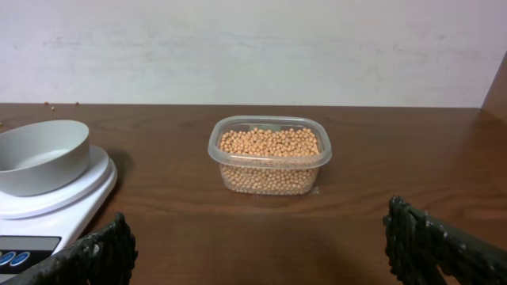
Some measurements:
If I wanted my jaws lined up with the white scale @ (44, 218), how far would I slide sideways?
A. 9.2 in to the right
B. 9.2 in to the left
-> B
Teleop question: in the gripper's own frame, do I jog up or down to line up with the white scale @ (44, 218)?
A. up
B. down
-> B
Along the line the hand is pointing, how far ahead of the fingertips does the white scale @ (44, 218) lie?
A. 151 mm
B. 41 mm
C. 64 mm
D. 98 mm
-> A
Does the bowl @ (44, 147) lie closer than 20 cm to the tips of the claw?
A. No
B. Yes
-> A
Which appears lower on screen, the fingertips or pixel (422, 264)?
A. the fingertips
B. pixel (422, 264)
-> B
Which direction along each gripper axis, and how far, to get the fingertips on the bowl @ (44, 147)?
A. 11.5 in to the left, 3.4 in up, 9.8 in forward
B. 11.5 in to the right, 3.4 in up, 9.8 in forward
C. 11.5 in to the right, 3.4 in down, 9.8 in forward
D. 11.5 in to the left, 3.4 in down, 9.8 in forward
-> D
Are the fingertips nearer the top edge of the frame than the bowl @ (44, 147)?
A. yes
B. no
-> B
